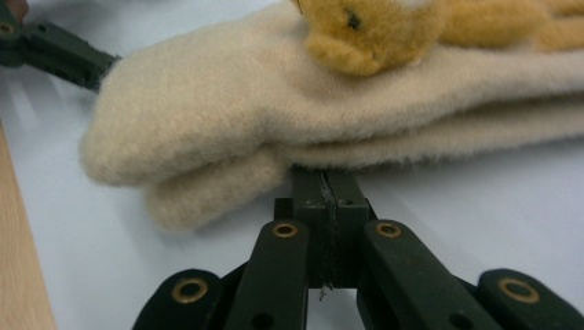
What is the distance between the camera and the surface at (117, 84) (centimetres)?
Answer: 10.6 centimetres
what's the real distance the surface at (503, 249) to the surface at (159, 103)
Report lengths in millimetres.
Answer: 120 millimetres
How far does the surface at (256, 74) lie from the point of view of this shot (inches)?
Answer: 3.8 inches
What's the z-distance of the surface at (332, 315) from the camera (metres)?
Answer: 0.084 metres
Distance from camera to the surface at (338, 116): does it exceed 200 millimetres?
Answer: no
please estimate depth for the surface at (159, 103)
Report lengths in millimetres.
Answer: 95 millimetres
